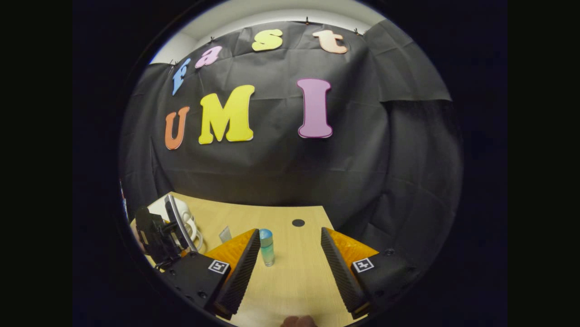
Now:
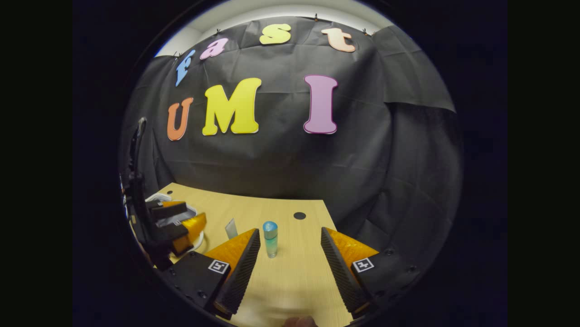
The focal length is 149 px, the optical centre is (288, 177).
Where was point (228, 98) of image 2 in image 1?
[223, 106]
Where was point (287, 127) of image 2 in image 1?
[282, 133]
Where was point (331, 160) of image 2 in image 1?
[328, 164]
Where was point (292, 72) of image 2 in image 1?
[284, 78]
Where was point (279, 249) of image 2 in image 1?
[276, 257]
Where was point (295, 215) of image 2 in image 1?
[294, 222]
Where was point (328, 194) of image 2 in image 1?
[328, 199]
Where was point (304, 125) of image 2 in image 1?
[299, 129]
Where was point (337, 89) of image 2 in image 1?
[331, 92]
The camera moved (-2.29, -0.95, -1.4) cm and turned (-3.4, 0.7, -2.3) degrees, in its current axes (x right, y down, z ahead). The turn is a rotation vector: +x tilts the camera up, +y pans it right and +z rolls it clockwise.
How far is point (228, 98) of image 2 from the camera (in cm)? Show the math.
Match in image 1: (223, 106)
Lens distortion: too large to triangulate
Depth ≈ 64.0 cm
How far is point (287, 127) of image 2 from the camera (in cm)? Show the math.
Match in image 1: (282, 133)
Lens distortion: too large to triangulate
Depth ≈ 68.0 cm
